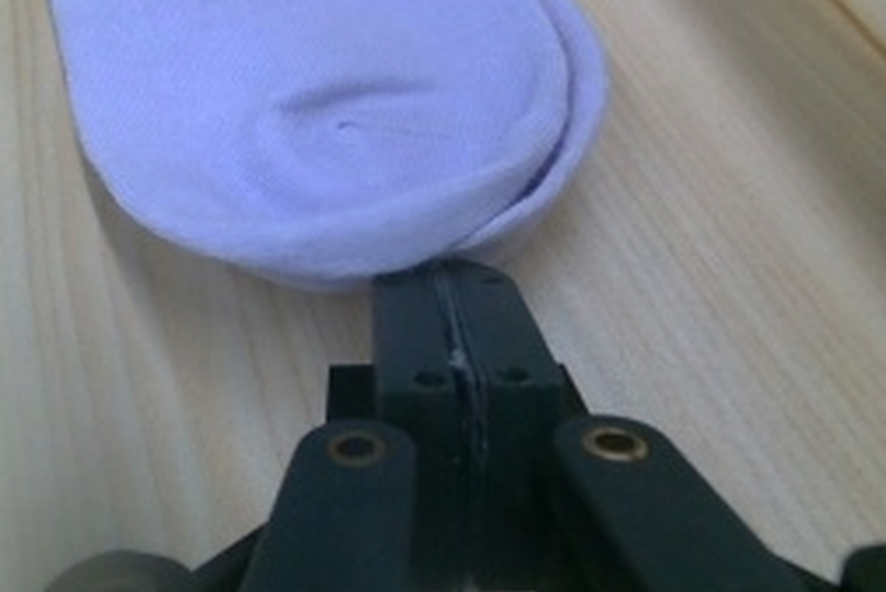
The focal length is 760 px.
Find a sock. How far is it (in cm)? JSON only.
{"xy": [337, 82], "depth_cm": 11.4}
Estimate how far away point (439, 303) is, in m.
0.085
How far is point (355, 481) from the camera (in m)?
0.062
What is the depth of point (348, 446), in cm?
6.6
